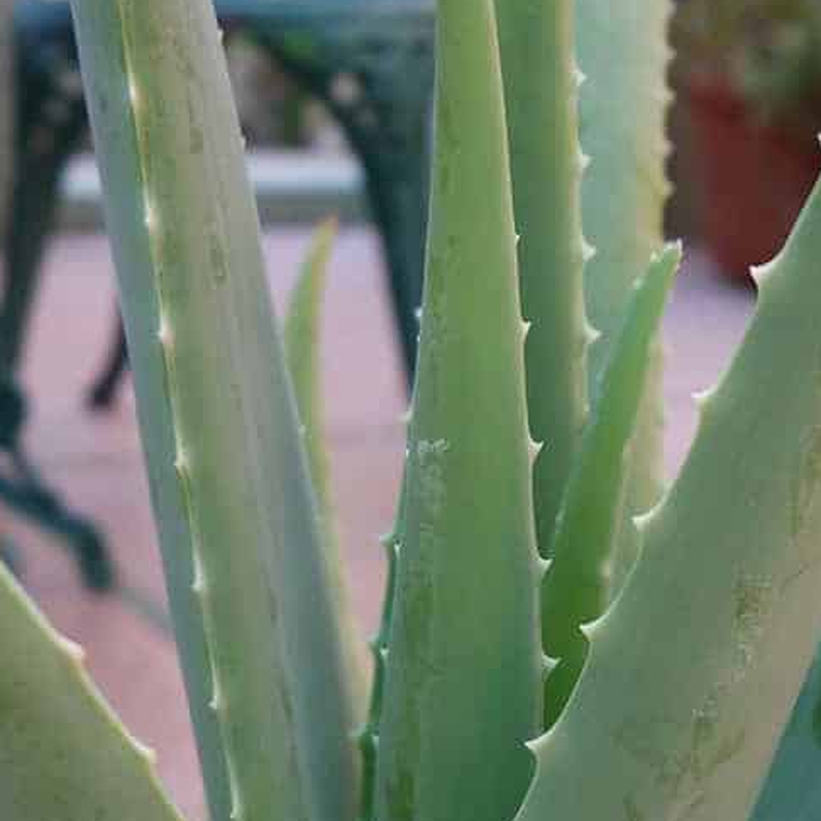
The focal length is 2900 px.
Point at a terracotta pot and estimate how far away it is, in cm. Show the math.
Location: (749, 175)
Edges: (735, 92), (749, 278)
Size in the image = sqrt((749 - 735)^2 + (278 - 92)^2) = 187 px
True size: about 25.0 cm
Distance from the camera = focal length * true size / size in the image = 2900 * 25.0 / 187 = 387.7 cm
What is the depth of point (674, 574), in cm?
136.3
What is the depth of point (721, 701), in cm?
138.3
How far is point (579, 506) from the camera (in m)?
1.457
